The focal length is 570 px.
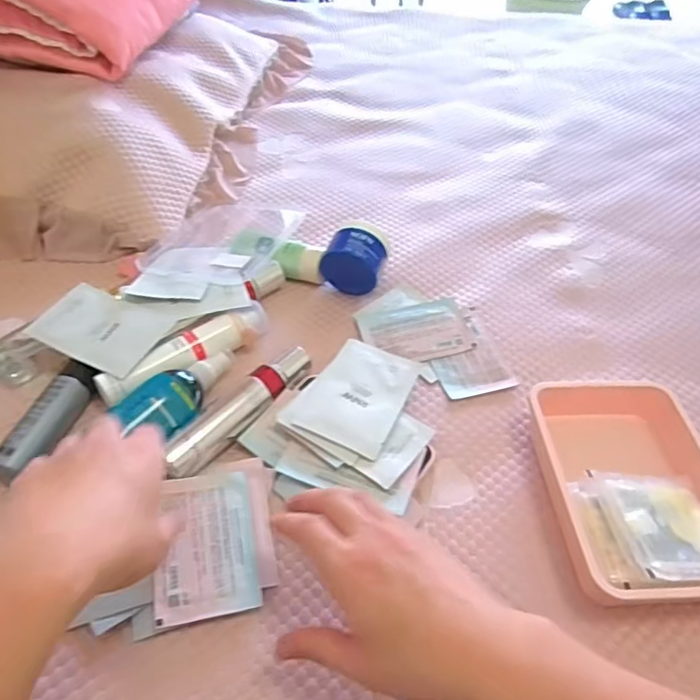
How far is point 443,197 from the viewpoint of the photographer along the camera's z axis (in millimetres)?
823

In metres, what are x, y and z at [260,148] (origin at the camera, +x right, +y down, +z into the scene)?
(-0.141, -0.317, 0.903)

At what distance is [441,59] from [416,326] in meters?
0.755

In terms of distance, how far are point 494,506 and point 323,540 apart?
0.209 m

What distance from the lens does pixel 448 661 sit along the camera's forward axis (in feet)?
0.996

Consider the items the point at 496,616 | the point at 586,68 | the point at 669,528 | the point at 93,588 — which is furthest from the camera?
the point at 586,68

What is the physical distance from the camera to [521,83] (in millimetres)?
1111

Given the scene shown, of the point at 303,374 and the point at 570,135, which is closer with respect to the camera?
the point at 303,374

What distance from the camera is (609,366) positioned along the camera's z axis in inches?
24.30

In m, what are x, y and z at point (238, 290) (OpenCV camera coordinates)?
(-0.120, -0.065, 0.621)

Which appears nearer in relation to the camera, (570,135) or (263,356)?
(263,356)

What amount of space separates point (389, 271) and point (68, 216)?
403 millimetres

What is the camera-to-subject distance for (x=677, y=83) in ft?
3.671

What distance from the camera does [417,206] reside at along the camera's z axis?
80.7 cm

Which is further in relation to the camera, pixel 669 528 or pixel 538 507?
pixel 538 507

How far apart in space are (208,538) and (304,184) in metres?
0.557

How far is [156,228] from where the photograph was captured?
716mm

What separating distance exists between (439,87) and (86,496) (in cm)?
102.0

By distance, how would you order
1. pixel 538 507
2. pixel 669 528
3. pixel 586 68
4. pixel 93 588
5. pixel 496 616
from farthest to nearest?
pixel 586 68
pixel 538 507
pixel 669 528
pixel 496 616
pixel 93 588

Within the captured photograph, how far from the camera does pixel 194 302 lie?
0.602m

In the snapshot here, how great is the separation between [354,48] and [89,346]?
91.6 cm

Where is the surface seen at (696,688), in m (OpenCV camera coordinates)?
(0.243, 0.238, 0.403)

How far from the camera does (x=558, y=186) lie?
85.2 cm
